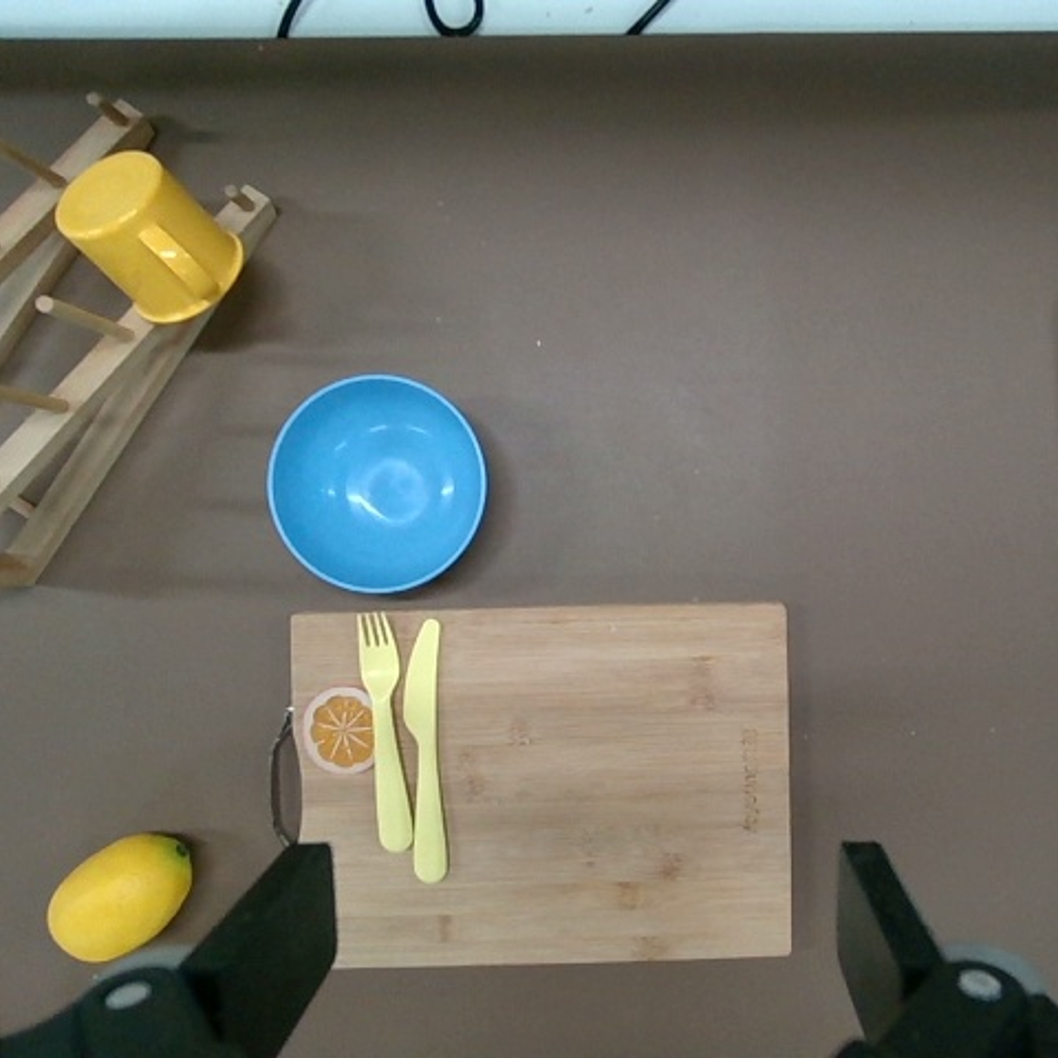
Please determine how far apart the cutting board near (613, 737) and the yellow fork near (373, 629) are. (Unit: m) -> About 0.174 m.
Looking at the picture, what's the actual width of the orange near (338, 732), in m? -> About 0.048 m.
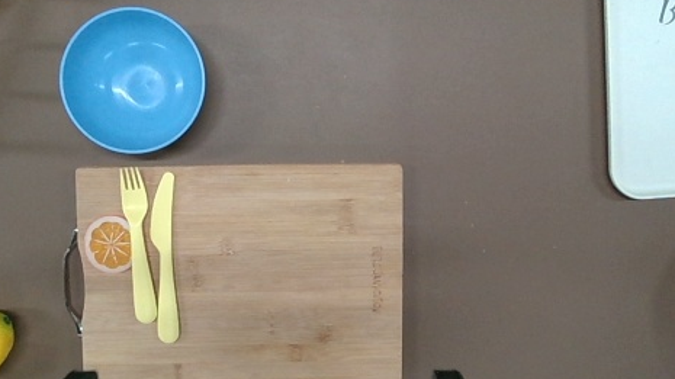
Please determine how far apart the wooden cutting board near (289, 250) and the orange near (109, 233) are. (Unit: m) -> About 0.182 m.
